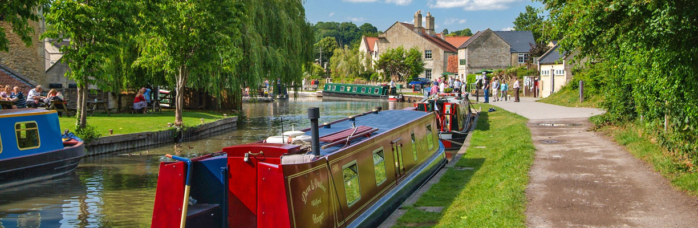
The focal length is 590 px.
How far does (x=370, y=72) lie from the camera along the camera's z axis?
72188 millimetres

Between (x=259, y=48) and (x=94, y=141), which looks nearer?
(x=94, y=141)

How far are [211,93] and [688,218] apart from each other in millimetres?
19790

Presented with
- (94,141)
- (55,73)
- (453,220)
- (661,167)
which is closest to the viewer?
(453,220)

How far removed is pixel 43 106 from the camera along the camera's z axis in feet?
64.3

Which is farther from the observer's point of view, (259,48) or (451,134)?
(259,48)

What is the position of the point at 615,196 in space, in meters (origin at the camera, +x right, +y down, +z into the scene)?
(3.55, 1.10, 7.84)

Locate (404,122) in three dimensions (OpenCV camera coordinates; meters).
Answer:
(1.05, 0.17, 11.22)

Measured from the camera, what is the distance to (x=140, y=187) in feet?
39.4

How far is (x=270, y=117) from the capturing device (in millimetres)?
29859

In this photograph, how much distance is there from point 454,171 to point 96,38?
1015cm

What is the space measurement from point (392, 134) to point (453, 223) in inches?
107

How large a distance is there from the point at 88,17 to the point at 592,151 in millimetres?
12258

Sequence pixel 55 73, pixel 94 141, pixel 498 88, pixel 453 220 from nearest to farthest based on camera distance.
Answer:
pixel 453 220, pixel 94 141, pixel 55 73, pixel 498 88

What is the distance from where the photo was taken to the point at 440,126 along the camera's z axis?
18828mm

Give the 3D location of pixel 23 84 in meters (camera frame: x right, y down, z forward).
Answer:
(-14.22, -1.31, 25.73)

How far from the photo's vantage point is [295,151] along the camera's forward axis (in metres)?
6.53

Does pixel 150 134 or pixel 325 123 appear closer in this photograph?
pixel 325 123

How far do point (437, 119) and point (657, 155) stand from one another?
9588 millimetres

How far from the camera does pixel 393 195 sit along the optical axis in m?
9.16

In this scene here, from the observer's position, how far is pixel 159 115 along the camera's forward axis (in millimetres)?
23656

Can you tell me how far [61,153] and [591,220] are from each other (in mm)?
11244

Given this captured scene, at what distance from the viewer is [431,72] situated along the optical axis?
232ft
